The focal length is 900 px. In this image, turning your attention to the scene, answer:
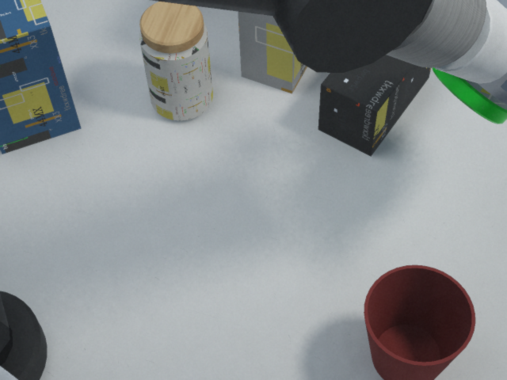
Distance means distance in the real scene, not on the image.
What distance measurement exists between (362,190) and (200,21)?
0.763 feet

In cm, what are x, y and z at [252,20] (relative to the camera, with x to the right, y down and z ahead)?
(-0.1, -17.2, 91.3)

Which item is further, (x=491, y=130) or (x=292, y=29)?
(x=491, y=130)

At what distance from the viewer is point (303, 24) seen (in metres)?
0.49

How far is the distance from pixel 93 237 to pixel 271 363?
21.9 cm

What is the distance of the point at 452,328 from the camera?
2.545ft

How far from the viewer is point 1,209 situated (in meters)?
0.91

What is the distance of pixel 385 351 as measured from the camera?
0.72 m

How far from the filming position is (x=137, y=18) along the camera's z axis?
1.05 meters

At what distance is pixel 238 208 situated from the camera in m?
0.90

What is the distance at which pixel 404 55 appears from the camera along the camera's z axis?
0.59 meters

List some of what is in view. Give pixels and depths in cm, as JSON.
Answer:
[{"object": "jar", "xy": [176, 60], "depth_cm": 87.8}]

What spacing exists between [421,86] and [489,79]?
1.044 feet

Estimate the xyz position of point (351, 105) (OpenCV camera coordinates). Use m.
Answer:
(0.096, -0.083, 0.887)

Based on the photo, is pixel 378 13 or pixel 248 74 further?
pixel 248 74

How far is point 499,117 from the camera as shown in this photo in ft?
2.39

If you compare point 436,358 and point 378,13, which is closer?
point 378,13

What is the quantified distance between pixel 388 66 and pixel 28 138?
0.38 meters
